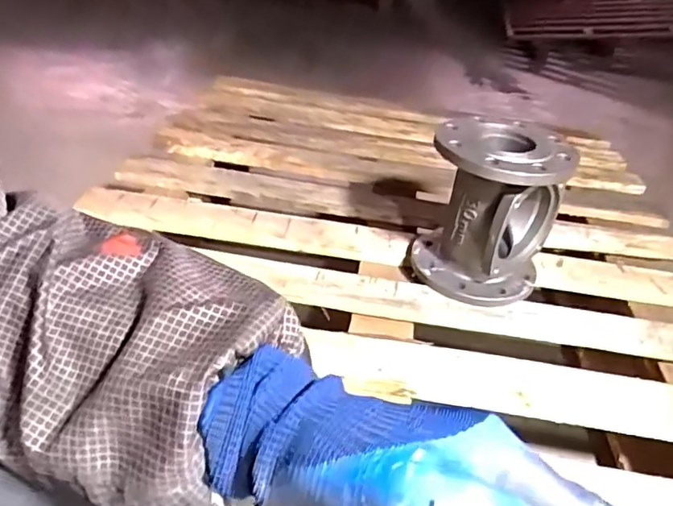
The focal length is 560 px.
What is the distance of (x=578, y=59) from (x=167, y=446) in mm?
2798

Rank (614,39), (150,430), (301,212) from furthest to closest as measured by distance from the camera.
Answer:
(614,39) → (301,212) → (150,430)

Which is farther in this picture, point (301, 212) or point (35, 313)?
point (301, 212)

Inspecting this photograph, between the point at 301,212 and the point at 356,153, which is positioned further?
the point at 356,153

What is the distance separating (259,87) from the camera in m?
1.51

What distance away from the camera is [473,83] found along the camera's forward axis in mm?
2287

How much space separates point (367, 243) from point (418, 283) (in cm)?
13.0

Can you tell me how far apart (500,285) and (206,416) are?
69.6 centimetres

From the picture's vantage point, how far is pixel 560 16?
7.980ft

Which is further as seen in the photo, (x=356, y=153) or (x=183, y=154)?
(x=356, y=153)

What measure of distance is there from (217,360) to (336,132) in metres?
1.17

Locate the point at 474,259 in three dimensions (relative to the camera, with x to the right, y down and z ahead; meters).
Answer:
(0.206, 0.010, 0.839)

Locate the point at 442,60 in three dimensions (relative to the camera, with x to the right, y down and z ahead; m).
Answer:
(0.479, -0.868, 2.547)

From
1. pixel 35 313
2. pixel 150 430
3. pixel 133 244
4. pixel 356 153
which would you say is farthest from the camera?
pixel 356 153

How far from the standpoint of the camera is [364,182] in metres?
1.19

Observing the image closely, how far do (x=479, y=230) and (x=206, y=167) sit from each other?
55.0 centimetres

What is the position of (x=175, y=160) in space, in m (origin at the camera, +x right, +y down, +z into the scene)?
(-0.324, -0.186, 1.135)

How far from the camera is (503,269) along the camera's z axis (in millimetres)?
853

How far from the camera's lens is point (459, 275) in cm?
85.3

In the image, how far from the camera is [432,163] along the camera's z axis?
1.26 m

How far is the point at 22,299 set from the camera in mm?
250

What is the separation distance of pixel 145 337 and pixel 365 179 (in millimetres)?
993

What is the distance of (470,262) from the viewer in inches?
33.28
